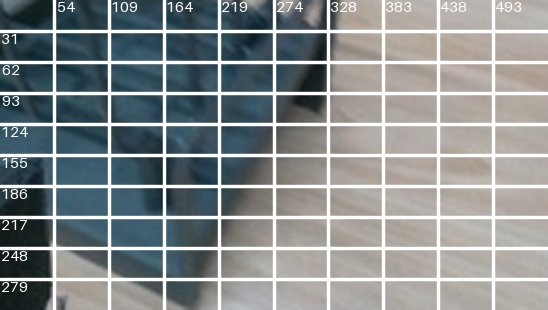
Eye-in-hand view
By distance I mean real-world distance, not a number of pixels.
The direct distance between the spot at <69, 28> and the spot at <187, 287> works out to 10.3 centimeters.
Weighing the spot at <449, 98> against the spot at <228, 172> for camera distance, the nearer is the spot at <228, 172>.
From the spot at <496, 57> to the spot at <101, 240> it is 17.2 centimeters.
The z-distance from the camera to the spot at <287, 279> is 18.3 centimeters.
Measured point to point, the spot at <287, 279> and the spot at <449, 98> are 10.1 centimeters apart.
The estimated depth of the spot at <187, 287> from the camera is 17.0 centimeters.
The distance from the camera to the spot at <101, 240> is 17.6 centimeters.
